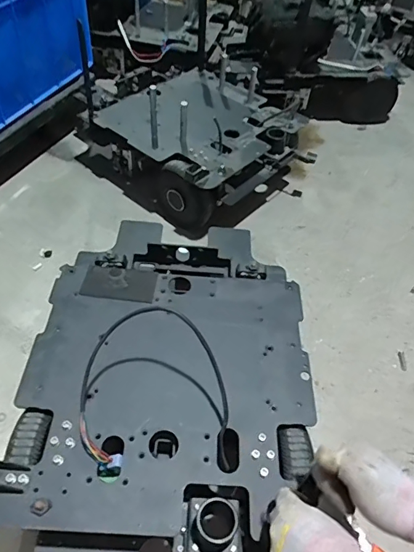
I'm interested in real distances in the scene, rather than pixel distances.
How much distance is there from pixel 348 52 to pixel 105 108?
0.773 m

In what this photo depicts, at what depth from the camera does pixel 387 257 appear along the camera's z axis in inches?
41.16

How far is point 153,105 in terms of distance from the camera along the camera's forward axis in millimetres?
1047

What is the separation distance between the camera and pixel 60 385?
0.617m

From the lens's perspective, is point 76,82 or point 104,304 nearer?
point 104,304

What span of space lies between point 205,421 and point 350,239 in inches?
26.26

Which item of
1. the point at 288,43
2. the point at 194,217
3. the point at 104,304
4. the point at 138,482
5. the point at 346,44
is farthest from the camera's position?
the point at 346,44

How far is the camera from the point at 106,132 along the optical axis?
3.444 ft

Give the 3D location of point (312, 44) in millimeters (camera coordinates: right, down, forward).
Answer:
(275, -603, 1135)

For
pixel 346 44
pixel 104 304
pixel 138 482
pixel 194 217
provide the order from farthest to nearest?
pixel 346 44, pixel 194 217, pixel 104 304, pixel 138 482

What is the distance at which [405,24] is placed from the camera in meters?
1.442

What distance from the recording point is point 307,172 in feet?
3.983

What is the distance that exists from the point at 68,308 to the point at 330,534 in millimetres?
494

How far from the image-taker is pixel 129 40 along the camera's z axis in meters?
1.336

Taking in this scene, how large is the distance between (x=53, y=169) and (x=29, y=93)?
0.196 m

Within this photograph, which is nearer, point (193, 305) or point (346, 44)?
point (193, 305)

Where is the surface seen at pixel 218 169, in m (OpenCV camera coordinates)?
(0.025, -0.234, 0.962)

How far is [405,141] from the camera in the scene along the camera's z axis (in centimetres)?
136.7

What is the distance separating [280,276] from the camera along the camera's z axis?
2.689 ft

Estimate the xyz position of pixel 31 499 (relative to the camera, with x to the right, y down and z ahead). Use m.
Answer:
(-0.211, 0.269, 0.525)

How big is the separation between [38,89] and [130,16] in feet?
1.454

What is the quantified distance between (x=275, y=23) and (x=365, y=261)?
66.5 centimetres
